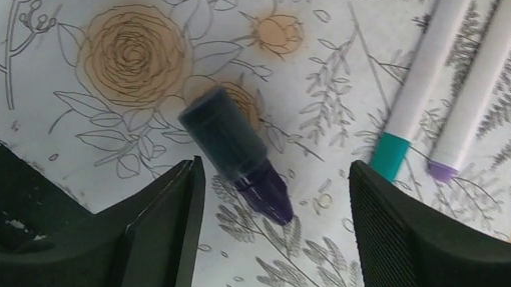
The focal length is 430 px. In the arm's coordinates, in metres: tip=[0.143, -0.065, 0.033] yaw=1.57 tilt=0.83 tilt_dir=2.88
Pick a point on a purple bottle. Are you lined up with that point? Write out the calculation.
Purple bottle: pixel (213, 121)
Spot straight below the gripper: (266, 159)
Error right in the picture ≈ -0.019 m
Error up in the picture ≈ 0.014 m
Picture right, in the arm's axes = (cos(yaw), sin(yaw)) = (cos(1.57), sin(1.57)) = (0.001, 1.000)
Picture up, in the arm's axes = (-sin(yaw), cos(yaw)) = (-1.000, 0.001)
Move = error right × picture right + error up × picture up = -0.019 × (0.001, 1.000) + 0.014 × (-1.000, 0.001) = (-0.014, -0.019) m
New position = tip + move = (0.143, -0.065) + (-0.014, -0.019) = (0.129, -0.084) m
Length of the move = √((-0.014)² + (-0.019)²) = 0.024 m
Lined up (within 0.02 m)? 0.024 ≥ 0.02, so no
